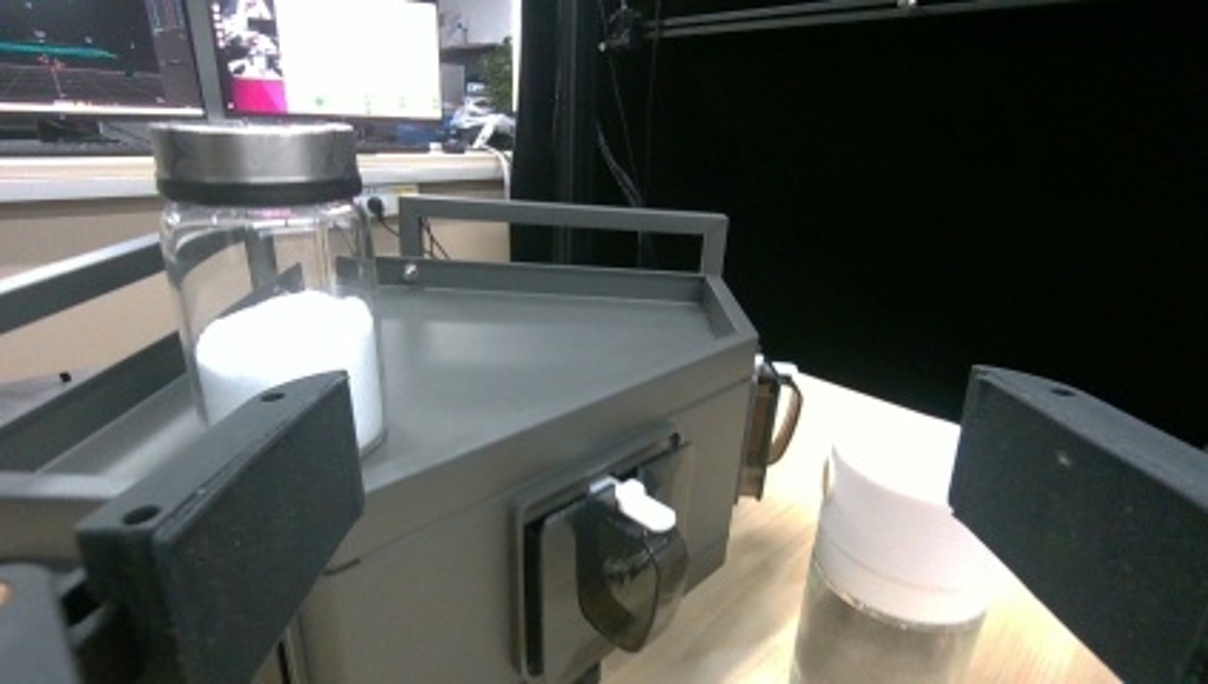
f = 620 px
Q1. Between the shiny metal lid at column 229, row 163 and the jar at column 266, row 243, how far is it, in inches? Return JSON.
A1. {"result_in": 0.9}

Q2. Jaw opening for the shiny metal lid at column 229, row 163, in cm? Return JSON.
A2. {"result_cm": 2.0}

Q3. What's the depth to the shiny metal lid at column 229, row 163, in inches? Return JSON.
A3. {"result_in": 6.2}

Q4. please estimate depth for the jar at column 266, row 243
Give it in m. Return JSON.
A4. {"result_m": 0.168}

